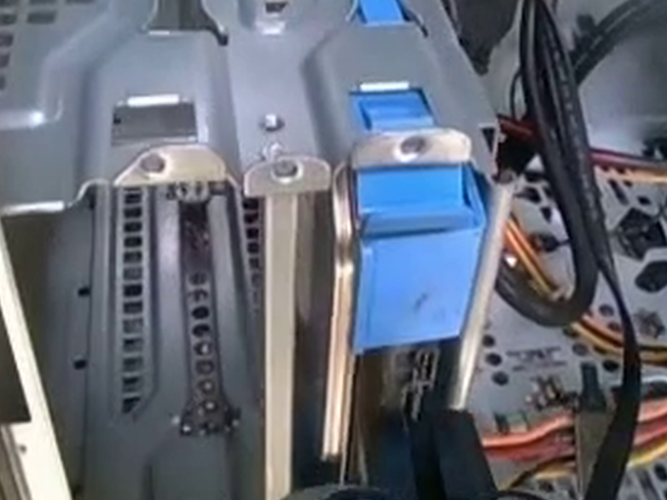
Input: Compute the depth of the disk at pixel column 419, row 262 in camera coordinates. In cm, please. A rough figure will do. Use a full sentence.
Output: Measured from the camera, the disk at pixel column 419, row 262 is 15 cm away.
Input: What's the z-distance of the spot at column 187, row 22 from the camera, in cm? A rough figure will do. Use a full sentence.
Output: From where the picture was taken, the spot at column 187, row 22 is about 17 cm away.
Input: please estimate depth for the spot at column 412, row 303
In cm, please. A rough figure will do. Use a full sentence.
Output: The spot at column 412, row 303 has a depth from the camera of 16 cm.
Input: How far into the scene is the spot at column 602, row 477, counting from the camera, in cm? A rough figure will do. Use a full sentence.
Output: From the viewpoint of this photo, the spot at column 602, row 477 is 20 cm away.
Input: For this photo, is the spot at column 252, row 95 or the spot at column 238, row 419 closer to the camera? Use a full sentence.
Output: Of the spot at column 252, row 95 and the spot at column 238, row 419, the one in front from the camera's view is the spot at column 252, row 95.
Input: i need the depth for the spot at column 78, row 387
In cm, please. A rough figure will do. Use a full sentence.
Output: The range from the camera to the spot at column 78, row 387 is 25 cm.
